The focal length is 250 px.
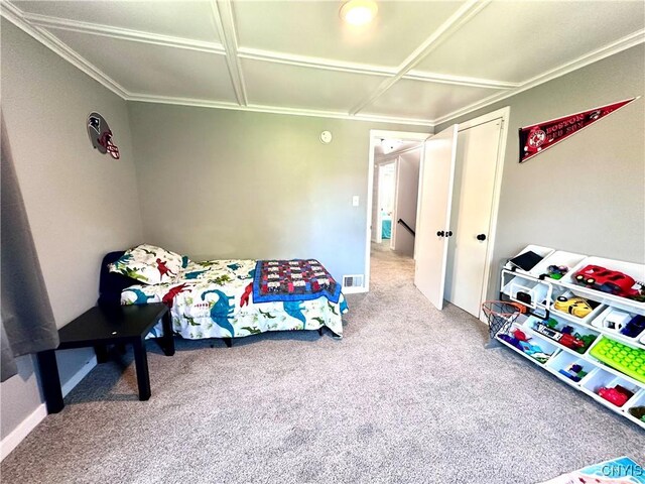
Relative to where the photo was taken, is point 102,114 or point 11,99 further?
point 102,114

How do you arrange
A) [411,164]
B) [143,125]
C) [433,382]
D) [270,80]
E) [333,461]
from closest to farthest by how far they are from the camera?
[333,461] < [433,382] < [270,80] < [143,125] < [411,164]

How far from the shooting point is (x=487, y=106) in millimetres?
2627

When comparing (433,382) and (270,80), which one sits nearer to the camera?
(433,382)

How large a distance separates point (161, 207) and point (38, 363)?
1771 millimetres

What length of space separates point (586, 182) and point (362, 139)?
2.18 metres

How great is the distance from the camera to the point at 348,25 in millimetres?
1484

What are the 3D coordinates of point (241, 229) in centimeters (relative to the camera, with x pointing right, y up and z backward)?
(-101, 16, -312)

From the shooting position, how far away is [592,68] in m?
1.77

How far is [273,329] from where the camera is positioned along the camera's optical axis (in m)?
2.29

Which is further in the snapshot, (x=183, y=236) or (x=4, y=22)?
(x=183, y=236)

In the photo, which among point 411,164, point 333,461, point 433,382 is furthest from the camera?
point 411,164

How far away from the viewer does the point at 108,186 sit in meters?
2.26

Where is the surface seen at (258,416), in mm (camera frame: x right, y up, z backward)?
(-395, -1078, -1553)

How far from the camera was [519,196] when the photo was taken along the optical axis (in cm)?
232

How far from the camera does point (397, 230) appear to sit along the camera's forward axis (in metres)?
6.12

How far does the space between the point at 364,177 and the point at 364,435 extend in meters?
2.75

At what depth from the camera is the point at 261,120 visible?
294cm

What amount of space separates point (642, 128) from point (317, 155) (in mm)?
2620

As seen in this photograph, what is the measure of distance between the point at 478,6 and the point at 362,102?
1496 mm

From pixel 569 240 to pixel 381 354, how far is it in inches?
68.3

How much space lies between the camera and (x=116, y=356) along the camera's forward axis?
2.11 m

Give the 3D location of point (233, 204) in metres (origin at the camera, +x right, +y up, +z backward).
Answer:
(-1.08, 0.46, -3.05)
